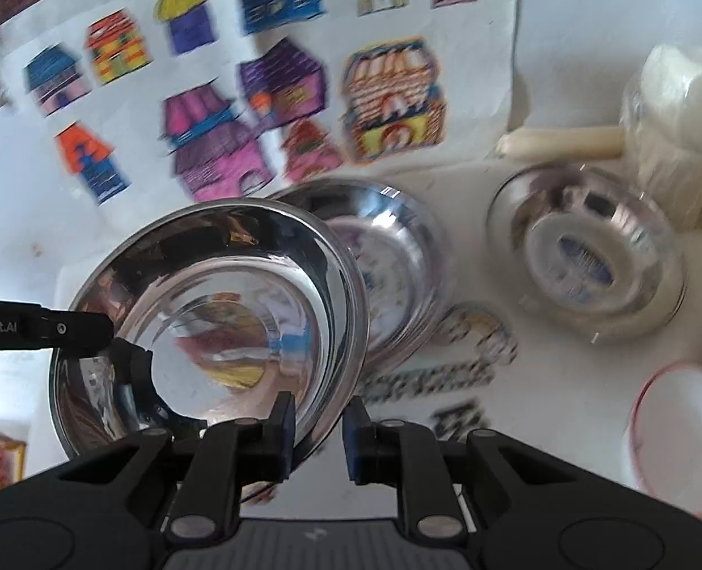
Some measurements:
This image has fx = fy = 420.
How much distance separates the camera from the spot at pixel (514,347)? The depth is 24.8 centimetres.
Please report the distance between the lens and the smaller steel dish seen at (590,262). About 27.3 centimetres from the camera.
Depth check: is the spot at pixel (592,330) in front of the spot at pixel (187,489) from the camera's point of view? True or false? false
